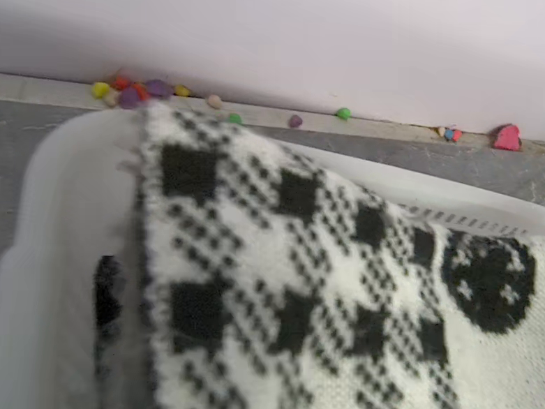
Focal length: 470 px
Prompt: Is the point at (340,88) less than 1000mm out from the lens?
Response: Yes

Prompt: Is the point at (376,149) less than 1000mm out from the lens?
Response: Yes

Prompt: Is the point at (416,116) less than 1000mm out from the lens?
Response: Yes

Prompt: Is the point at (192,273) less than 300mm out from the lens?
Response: Yes

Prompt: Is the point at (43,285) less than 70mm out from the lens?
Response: No

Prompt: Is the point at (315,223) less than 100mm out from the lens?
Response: No

